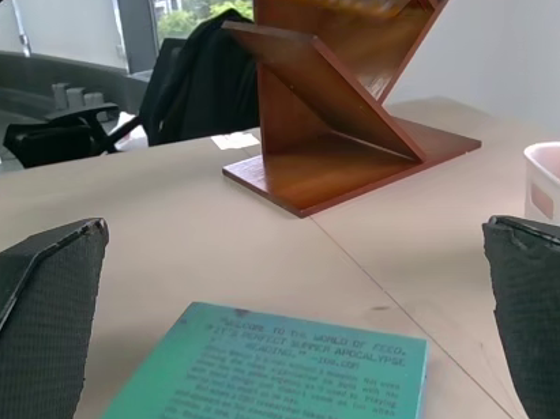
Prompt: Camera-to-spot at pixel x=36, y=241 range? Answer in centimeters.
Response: 8.3 centimetres

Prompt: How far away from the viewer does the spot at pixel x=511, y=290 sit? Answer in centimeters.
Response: 9.3 centimetres

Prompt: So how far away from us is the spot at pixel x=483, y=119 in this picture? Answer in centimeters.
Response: 78.0 centimetres

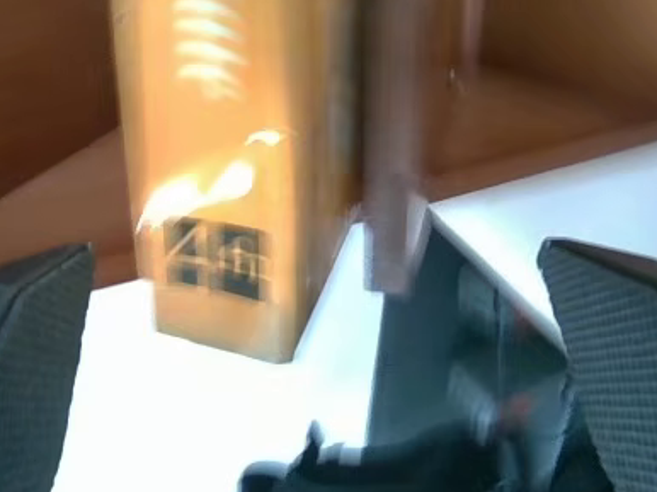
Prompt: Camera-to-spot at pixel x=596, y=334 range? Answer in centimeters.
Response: 9.8 centimetres

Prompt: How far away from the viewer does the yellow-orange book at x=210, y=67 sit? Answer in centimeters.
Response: 8.7 centimetres

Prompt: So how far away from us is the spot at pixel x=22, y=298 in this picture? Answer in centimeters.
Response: 7.6 centimetres

